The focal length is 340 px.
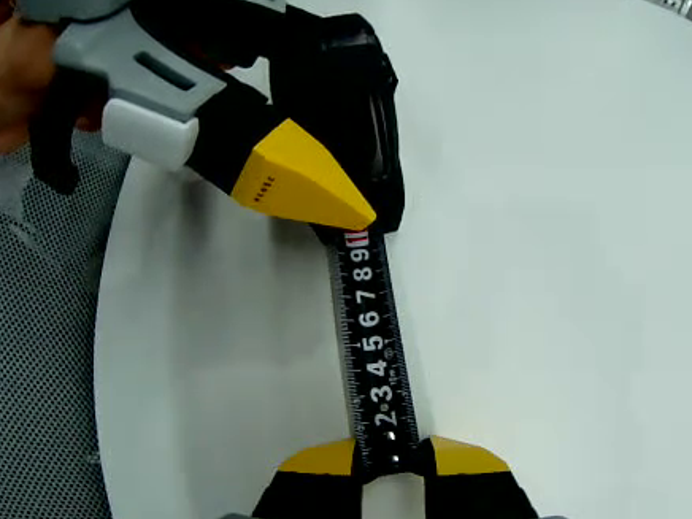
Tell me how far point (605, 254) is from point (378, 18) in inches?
11.07

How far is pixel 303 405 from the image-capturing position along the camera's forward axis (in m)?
0.133

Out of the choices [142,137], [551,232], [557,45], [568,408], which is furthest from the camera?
[557,45]

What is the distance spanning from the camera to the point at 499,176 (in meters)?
0.162

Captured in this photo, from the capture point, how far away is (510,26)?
23.2 centimetres

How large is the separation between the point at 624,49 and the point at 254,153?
0.385 metres

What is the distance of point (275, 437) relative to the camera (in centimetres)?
12.9

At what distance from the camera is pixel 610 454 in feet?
0.309

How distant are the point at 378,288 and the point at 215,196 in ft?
0.400

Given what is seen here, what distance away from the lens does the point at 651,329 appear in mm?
112

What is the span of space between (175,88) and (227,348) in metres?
0.114

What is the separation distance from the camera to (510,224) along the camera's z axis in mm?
149

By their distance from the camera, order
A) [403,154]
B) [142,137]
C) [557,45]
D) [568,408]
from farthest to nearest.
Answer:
[557,45], [403,154], [568,408], [142,137]

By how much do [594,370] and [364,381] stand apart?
10.3cm

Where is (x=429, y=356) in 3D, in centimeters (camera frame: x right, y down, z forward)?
(3.4, 4.0, 13.2)

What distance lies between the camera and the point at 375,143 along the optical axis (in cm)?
11.7

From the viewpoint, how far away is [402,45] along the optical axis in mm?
229

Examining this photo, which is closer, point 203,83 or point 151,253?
point 203,83

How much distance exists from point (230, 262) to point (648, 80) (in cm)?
38.3

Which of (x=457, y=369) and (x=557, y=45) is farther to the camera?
(x=557, y=45)

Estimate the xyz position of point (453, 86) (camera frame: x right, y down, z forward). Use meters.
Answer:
(0.068, -0.119, 0.198)

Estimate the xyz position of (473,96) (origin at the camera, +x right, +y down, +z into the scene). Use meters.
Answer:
(0.080, -0.110, 0.191)

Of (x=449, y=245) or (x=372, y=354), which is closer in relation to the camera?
(x=372, y=354)
